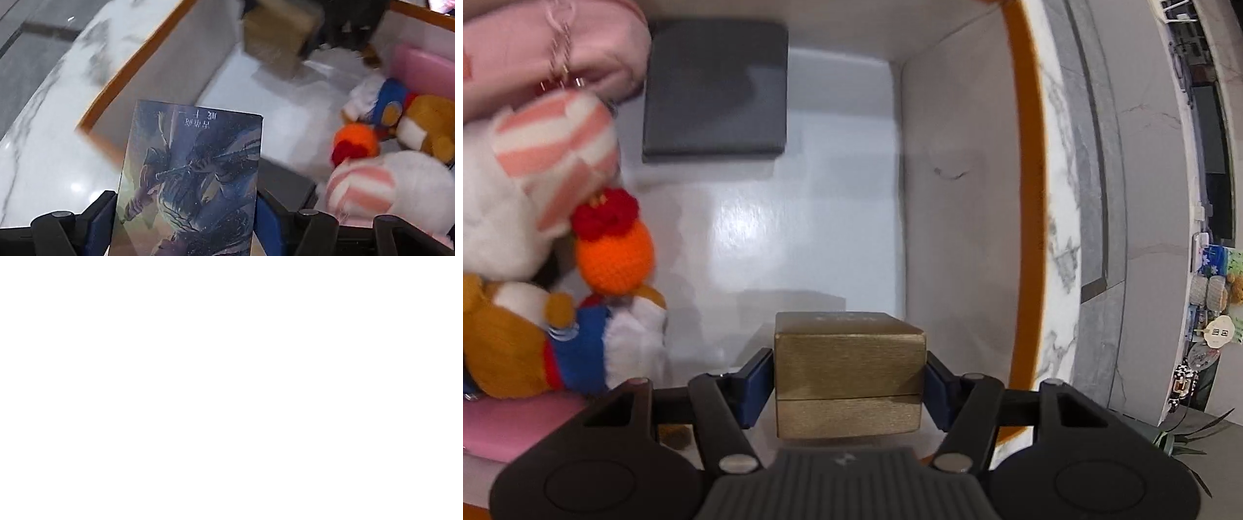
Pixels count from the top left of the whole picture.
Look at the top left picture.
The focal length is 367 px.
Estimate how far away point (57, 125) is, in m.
0.460
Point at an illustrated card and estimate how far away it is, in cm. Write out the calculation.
Position in the image: (186, 209)
Opposite edges: (117, 198), (253, 216)
Span in pixels = √((253 - 117)² + (216 - 198)²) = 137 px
True span ≈ 4.9 cm
Depth = focal length · true span / span in pixels = 367 · 4.9 / 137 = 13.1 cm
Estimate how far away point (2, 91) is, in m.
1.183
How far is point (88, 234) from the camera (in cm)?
10.1
